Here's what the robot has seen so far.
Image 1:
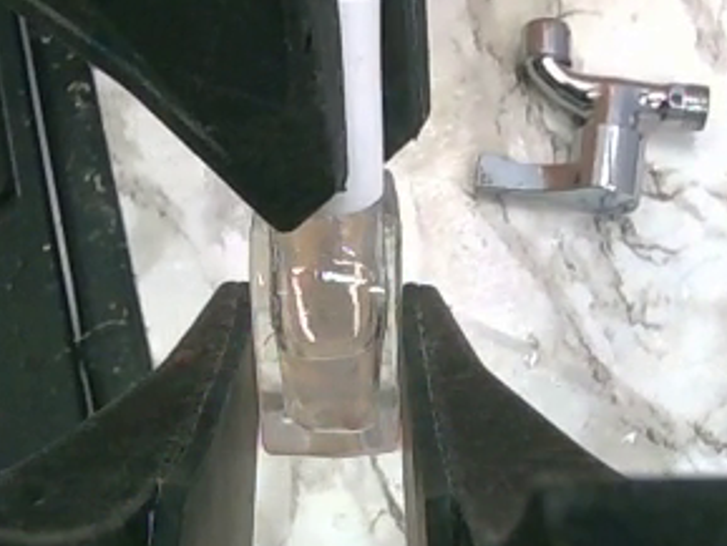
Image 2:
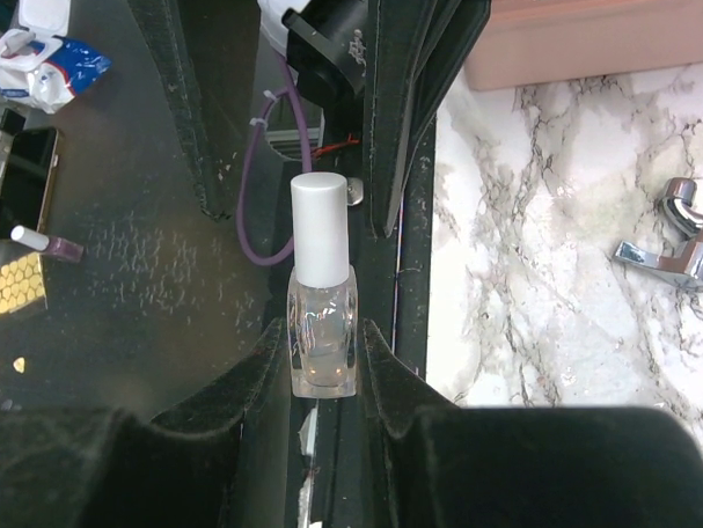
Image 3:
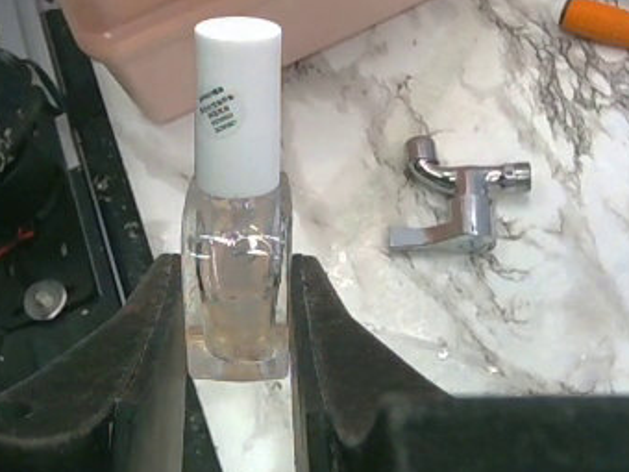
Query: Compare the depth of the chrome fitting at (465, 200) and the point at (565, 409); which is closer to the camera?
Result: the point at (565, 409)
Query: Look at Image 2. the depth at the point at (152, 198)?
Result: around 19.9 inches
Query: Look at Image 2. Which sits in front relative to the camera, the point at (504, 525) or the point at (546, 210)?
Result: the point at (504, 525)
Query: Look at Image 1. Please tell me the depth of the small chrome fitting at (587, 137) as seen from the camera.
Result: around 15.7 inches
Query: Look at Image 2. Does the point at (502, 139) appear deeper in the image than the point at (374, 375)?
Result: yes
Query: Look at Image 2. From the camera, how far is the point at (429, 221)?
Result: around 16.7 inches
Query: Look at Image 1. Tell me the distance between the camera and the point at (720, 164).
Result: around 16.3 inches
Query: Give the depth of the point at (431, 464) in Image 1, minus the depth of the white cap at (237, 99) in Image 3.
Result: -1.3 inches
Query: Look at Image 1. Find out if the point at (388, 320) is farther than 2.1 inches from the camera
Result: yes
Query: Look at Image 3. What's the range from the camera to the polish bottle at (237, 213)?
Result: around 5.2 inches
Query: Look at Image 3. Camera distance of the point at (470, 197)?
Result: around 18.1 inches
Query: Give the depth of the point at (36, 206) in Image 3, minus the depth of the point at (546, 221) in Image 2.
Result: 4.3 inches
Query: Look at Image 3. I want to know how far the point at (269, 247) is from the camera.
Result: around 5.2 inches
